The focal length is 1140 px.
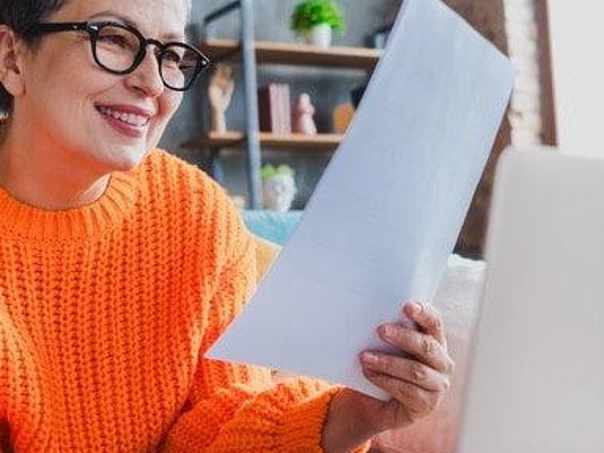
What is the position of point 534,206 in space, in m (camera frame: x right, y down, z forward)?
(0.12, -0.01, 0.58)

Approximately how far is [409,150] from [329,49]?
4.30m

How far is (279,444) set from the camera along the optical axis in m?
1.13

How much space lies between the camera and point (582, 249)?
614 millimetres

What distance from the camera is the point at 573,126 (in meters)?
5.13

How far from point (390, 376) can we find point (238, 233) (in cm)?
53

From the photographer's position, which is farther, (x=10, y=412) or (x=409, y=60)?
(x=10, y=412)

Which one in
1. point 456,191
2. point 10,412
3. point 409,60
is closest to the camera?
point 409,60

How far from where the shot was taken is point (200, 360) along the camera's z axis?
52.6 inches

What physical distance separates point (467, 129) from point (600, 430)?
254 mm

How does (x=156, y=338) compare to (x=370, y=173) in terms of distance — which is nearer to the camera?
(x=370, y=173)

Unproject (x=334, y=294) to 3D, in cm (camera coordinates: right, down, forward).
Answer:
(2, 5, 88)

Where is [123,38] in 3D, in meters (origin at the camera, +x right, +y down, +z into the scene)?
(-0.21, -0.22, 1.34)

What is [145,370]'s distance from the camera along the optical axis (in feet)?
4.27

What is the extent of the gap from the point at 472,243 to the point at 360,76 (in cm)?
99

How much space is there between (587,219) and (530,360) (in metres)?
0.08

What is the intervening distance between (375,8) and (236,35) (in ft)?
2.58

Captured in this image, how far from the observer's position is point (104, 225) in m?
1.35

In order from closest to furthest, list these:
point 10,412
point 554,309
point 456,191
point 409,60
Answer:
1. point 554,309
2. point 409,60
3. point 456,191
4. point 10,412

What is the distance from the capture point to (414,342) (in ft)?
3.11

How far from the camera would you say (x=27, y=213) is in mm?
1308

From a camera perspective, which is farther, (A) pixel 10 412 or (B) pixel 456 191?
(A) pixel 10 412

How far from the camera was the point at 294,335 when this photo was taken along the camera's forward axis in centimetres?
89
